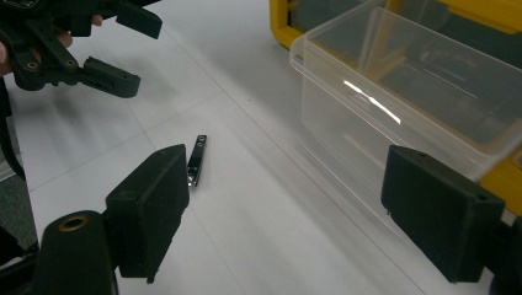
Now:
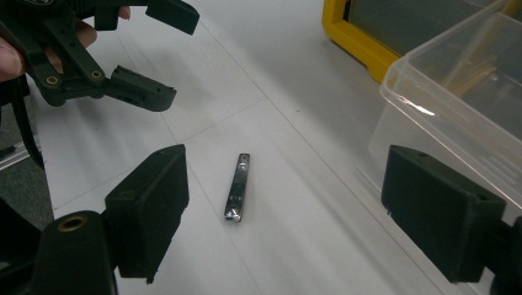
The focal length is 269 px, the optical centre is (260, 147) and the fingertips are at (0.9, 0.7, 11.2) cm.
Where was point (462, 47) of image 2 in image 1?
[362, 36]
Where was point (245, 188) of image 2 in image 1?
[201, 161]
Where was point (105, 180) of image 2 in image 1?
[79, 163]
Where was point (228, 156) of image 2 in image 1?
[189, 138]
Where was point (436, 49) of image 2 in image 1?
[335, 34]
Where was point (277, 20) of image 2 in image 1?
[234, 29]
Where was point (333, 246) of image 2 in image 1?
[276, 204]
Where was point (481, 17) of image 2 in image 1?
[364, 10]
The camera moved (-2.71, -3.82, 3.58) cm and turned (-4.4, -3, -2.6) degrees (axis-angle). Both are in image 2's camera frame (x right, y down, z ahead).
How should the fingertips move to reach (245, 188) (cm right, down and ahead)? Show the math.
In image 1: (201, 161)
Lens distortion: small
Without the rotation = (201, 161) rotated by (4.4, 3, 2.6) degrees = (216, 138)
Shift in y = 138 - 188 = -50 px
Pixels from centre = 138 - 147 = -9 px
Depth = (focal length × move down - pixels from centre × move ahead) / shift = (269 × (-3.82) - (-9) × 3.58) / (-50) = (-1027.58 - (-32.22)) / (-50) = -995.36 / (-50) = 19.9 cm
Right of the camera = (x - centre x) × depth / focal length = (245 - 260) × 19.9 / 269 = -1.1 cm
Down from the camera = (y - centre y) × depth / focal length = (188 - 147) × 19.9 / 269 = 3.0 cm
Offset = (right, down, depth) - fingertips = (-1.1, 3.0, 19.9) - (0.9, 0.7, 11.2) = (-2.0, 2.3, 8.7) cm
Is that point where the fingertips would close? no
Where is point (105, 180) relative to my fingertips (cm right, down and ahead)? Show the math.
In image 1: (79, 163)
Lens distortion: small
Without the rotation = (79, 163) rotated by (4.4, 3, 2.6) degrees = (99, 135)
Shift in y = 135 - 180 = -45 px
Pixels from centre = 135 - 147 = -12 px
Depth = (focal length × move down - pixels from centre × move ahead) / shift = (269 × (-3.82) - (-12) × 3.58) / (-45) = (-1027.58 - (-42.96)) / (-45) = -984.62 / (-45) = 21.9 cm
Right of the camera ≈ -12.8 cm
Down from the camera ≈ 2.7 cm
Offset = (right, down, depth) - fingertips = (-12.8, 2.7, 21.9) - (0.9, 0.7, 11.2) = (-13.7, 2.0, 10.7) cm
Is that point where the fingertips would close? no
